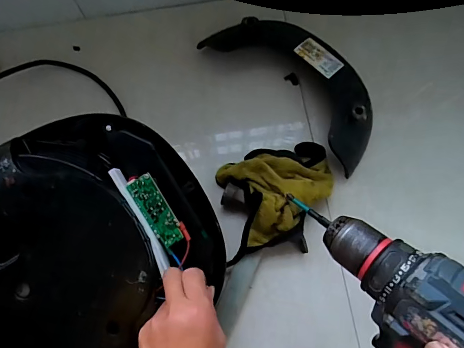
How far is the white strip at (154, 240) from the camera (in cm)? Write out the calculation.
Edge pixels: (114, 168), (166, 270)
True size ≈ 11.7 cm
Size in pixels = √((166 - 114)² + (270 - 168)²) = 114 px
Focal length ≈ 360 px
Distance = focal length · true size / size in pixels = 360 · 11.7 / 114 = 36.9 cm
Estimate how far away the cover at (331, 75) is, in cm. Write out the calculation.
Edge pixels: (207, 37), (356, 168)
True size ≈ 28.0 cm
Size in pixels = √((356 - 207)² + (168 - 37)²) = 198 px
Distance = focal length · true size / size in pixels = 360 · 28.0 / 198 = 50.9 cm
